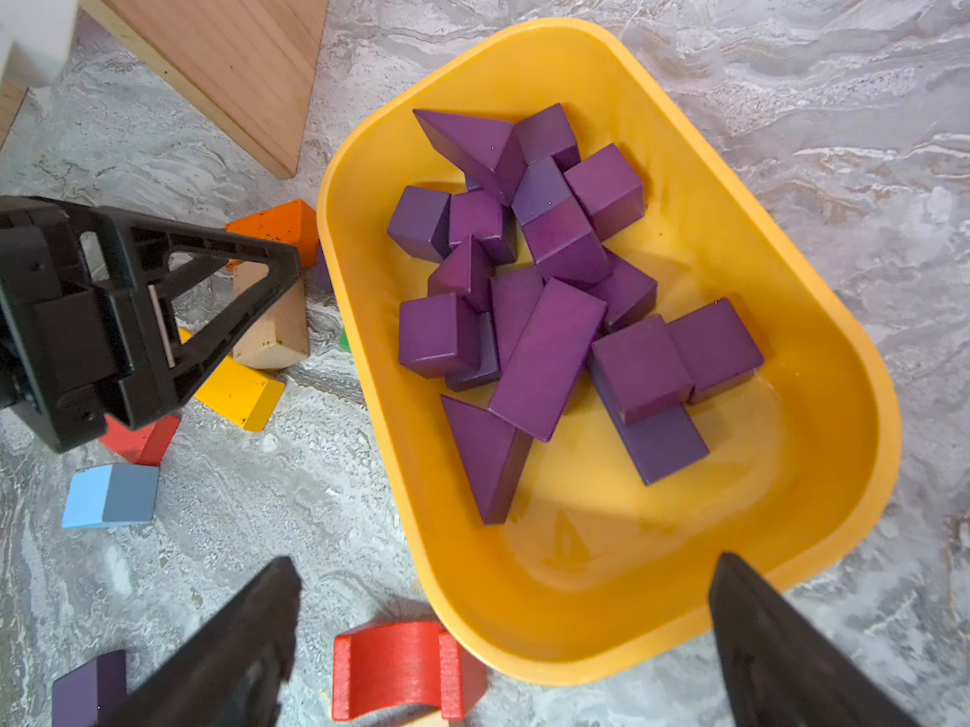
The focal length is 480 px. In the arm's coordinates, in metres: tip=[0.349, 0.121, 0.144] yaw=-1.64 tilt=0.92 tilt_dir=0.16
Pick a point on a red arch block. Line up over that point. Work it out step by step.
Red arch block: pixel (394, 663)
Where the gripper would land: (582, 561)
Error right in the picture ~ -0.083 m
Error up in the picture ~ -0.039 m
Picture right, in the arm's axes = (cos(yaw), sin(yaw)) = (cos(-1.64), sin(-1.64)) = (-0.069, -0.998)
Picture up, in the arm's axes = (-sin(yaw), cos(yaw)) = (0.998, -0.069)
Move = error right * picture right + error up * picture up = -0.083 * (-0.069, -0.998) + (-0.039) * (0.998, -0.069) = (-0.033, 0.086) m
New position = tip + move = (0.349, 0.121) + (-0.033, 0.086) = (0.316, 0.207) m
Distance to move = sqrt((-0.033)**2 + 0.086**2) = 0.092 m
Lined up to begin with (within 0.02 m)? 0.092 >= 0.02, so no
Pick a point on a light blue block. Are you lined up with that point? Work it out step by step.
Light blue block: pixel (111, 495)
Where the gripper would land: (582, 561)
Error right in the picture ~ -0.257 m
Error up in the picture ~ 0.027 m
Picture right, in the arm's axes = (cos(yaw), sin(yaw)) = (cos(-1.64), sin(-1.64)) = (-0.069, -0.998)
Picture up, in the arm's axes = (-sin(yaw), cos(yaw)) = (0.998, -0.069)
Move = error right * picture right + error up * picture up = -0.257 * (-0.069, -0.998) + 0.027 * (0.998, -0.069) = (0.045, 0.255) m
New position = tip + move = (0.349, 0.121) + (0.045, 0.255) = (0.394, 0.376) m
Distance to move = sqrt(0.045**2 + 0.255**2) = 0.259 m
Lined up (within 0.02 m)? 0.259 >= 0.02, so no
